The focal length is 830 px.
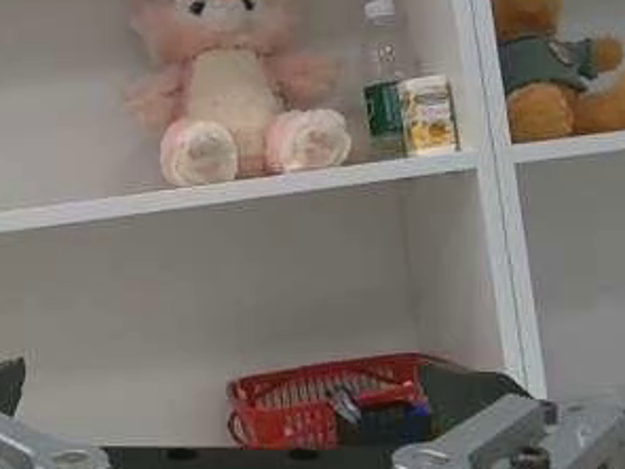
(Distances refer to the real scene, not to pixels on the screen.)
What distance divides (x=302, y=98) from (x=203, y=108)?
0.118 m

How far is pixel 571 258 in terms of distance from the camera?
1.124 meters

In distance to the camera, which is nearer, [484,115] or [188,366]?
[484,115]

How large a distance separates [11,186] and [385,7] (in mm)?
485

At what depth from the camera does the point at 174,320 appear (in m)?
1.006

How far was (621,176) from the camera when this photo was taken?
1137 millimetres

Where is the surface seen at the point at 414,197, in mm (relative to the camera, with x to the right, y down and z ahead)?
(119, -45, 1018)

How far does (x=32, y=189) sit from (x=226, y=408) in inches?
14.15

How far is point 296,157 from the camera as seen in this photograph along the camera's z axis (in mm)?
821

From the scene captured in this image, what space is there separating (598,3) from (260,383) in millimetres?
663

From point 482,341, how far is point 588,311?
0.300m

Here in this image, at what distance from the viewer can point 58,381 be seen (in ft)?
3.199

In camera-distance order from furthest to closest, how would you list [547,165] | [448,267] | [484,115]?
[547,165] → [448,267] → [484,115]

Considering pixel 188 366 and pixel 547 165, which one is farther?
pixel 547 165

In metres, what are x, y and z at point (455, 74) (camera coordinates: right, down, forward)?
(0.140, -0.161, 0.850)

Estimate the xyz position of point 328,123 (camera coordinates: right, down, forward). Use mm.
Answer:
(13, -109, 818)

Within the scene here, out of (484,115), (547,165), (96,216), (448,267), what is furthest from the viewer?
(547,165)

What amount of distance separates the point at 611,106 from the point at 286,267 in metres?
0.407

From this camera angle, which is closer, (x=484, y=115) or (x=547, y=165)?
(x=484, y=115)

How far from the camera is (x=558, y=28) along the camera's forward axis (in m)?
1.122

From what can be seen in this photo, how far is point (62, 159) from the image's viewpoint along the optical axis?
3.181 feet

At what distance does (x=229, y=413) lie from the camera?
1023 millimetres

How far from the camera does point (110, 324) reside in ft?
3.242
